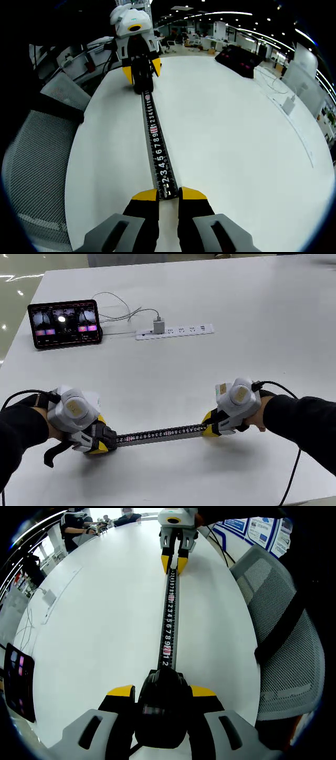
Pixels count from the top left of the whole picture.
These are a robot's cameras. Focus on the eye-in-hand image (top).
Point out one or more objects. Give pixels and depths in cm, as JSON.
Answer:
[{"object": "blade", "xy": [155, 142], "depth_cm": 16.1}]

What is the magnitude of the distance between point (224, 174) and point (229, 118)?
0.108 meters

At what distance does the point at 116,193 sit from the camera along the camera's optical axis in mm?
124

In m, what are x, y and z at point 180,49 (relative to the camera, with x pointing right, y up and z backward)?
(0.428, 3.160, -3.244)

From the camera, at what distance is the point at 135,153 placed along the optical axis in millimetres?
160

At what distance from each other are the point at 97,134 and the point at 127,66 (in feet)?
0.583

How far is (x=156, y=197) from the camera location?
0.267 ft

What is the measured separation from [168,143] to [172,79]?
8.37 inches

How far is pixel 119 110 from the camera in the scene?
0.760 feet

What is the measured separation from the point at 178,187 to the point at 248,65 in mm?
500

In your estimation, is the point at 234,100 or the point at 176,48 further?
the point at 176,48

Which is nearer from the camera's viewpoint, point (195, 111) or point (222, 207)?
point (222, 207)

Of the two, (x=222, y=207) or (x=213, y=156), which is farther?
(x=213, y=156)

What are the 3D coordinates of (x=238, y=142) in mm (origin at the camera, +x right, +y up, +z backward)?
(114, -14, -156)

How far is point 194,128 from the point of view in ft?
0.587

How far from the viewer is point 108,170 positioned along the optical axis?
0.476ft

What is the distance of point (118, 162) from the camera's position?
0.153m

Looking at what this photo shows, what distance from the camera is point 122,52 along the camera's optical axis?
19.5cm
